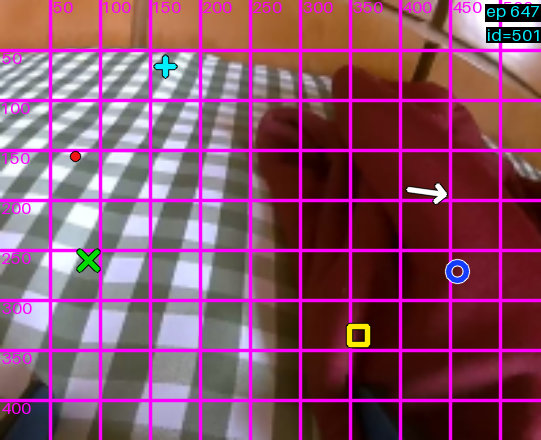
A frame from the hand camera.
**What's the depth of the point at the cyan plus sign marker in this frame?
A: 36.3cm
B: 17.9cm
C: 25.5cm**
A

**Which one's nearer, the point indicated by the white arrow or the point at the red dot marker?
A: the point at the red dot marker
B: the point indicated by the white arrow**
B

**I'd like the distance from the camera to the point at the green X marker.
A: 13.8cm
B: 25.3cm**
A

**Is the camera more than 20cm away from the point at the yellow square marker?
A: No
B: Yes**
A

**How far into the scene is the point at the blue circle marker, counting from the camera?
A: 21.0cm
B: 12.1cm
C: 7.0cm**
B

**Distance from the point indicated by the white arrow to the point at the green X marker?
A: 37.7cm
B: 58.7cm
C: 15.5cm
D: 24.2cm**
C

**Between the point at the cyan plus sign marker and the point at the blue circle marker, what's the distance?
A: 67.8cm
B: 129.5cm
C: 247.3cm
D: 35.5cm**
D

